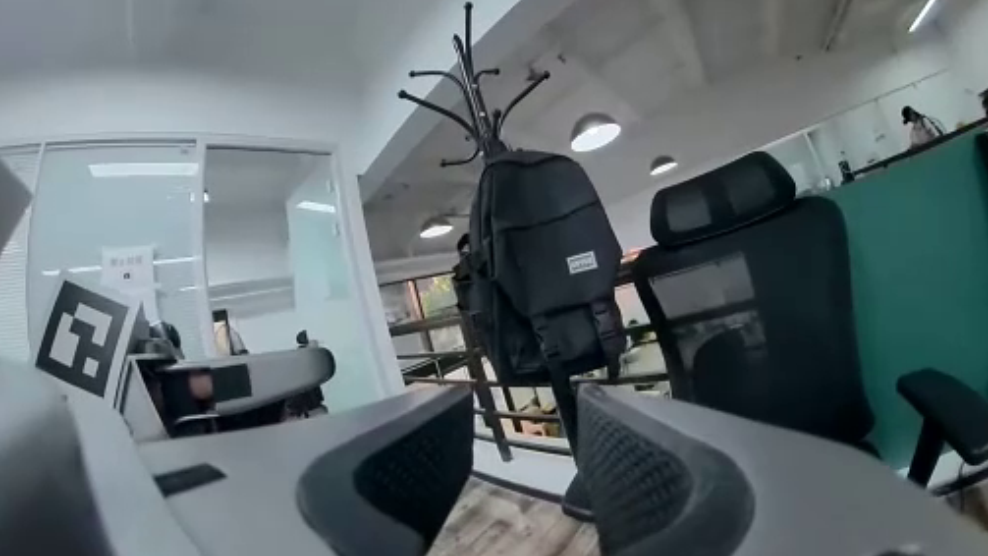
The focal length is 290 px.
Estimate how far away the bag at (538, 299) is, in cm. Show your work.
True span ≈ 40.8 cm
Opposite edges: (531, 152), (542, 382)
Apparent span = √((542 − 531)² + (382 − 152)²) = 230 px
Depth = focal length × true span ÷ apparent span = 290 × 40.8 ÷ 230 = 51.4 cm
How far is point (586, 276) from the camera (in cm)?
50.2
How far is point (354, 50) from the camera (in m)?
2.099
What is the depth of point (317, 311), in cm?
210.1
